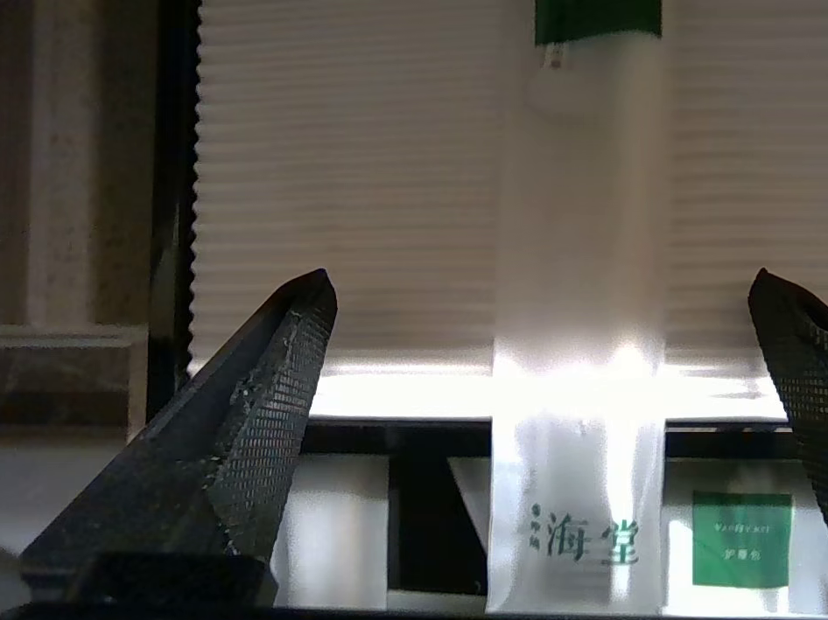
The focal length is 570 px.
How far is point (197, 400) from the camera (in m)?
0.08
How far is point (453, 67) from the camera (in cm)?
13.4
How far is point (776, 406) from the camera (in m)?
0.13
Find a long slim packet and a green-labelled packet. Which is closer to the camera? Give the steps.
Long slim packet: pixel (578, 350), depth: about 12.0 cm
Green-labelled packet: pixel (740, 539), depth: about 16.9 cm
Comparison: 12.0 < 16.9
Closer to the camera: long slim packet
